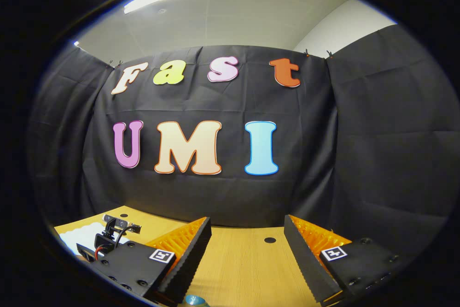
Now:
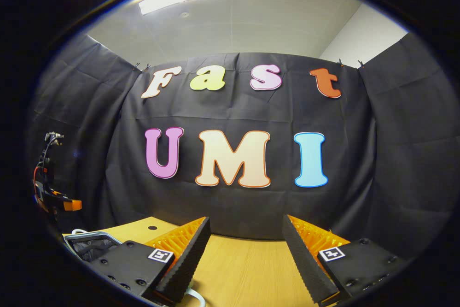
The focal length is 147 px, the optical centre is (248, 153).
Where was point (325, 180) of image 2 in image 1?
[275, 168]
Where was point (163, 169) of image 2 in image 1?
[128, 159]
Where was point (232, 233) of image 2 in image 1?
[191, 219]
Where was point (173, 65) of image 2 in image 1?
[141, 61]
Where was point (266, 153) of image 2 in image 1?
[217, 142]
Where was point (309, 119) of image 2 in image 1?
[262, 108]
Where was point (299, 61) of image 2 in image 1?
[260, 52]
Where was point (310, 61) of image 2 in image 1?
[272, 52]
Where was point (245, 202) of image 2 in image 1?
[199, 188]
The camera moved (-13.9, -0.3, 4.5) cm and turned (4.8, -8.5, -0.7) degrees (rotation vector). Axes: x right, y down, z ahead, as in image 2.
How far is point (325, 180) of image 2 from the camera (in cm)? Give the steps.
Match in image 1: (275, 168)
Lens distortion: too large to triangulate
Estimated depth: about 66.1 cm
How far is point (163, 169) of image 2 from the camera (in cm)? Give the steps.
Match in image 1: (128, 159)
Lens distortion: too large to triangulate
Estimated depth: about 70.1 cm
